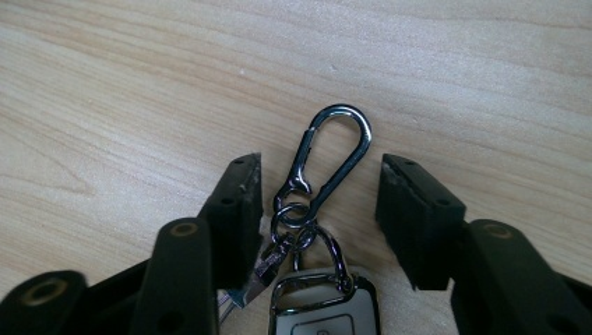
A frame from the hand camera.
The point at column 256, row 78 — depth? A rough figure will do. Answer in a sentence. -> That's 11 centimeters.
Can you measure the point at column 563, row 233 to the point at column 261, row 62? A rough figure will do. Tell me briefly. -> 12 centimeters
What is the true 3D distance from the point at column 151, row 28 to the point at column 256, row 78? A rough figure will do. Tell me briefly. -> Around 4 centimeters, point to point.
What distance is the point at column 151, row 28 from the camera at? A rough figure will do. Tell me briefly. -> Close to 11 centimeters.
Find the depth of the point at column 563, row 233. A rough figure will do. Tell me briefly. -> 10 centimeters or so.
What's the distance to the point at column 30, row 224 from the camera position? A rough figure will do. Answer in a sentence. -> It's 12 centimeters away.
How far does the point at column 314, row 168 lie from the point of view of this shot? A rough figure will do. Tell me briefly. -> Looks like 11 centimeters.
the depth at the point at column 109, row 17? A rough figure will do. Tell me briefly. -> 11 centimeters from the camera.
